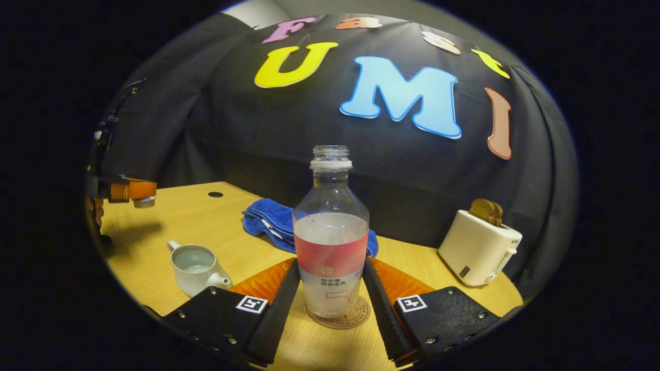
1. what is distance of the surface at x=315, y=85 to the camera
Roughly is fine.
459 millimeters
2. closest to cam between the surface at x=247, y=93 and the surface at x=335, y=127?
the surface at x=335, y=127
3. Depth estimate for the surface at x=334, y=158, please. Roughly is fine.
103 millimeters
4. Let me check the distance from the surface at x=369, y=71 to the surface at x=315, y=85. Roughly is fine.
194 millimeters
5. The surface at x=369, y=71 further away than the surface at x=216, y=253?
yes
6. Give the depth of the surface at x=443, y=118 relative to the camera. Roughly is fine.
361 millimeters
